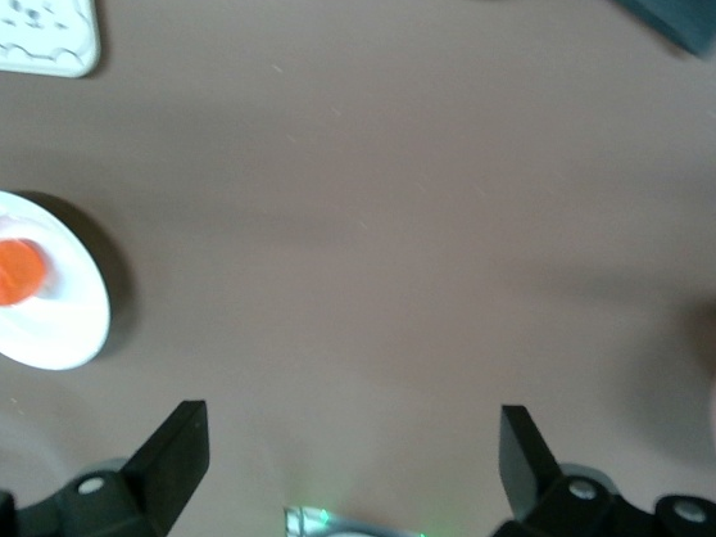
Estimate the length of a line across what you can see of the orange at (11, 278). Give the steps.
Actual size ≈ 7.2 cm
Endpoints: (11, 239), (11, 303)
Size in the image = 303 - 239 = 64 px
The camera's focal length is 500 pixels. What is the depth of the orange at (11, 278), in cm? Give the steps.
Depth = focal length * actual size / size in the image = 500 * 7.2 / 64 = 56.2 cm
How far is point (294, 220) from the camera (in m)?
0.505
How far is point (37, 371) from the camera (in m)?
0.659
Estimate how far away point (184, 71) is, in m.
0.469
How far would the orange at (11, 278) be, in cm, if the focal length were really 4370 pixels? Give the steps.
Depth = focal length * actual size / size in the image = 4370 * 7.2 / 64 = 491.6 cm
